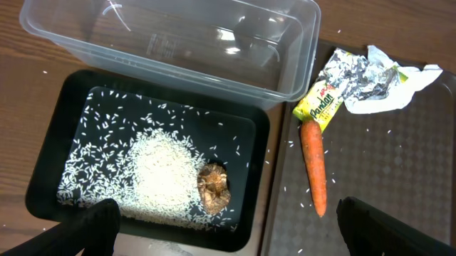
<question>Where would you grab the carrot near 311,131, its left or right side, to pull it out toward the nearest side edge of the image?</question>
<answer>right</answer>
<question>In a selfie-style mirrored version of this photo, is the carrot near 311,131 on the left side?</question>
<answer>yes</answer>
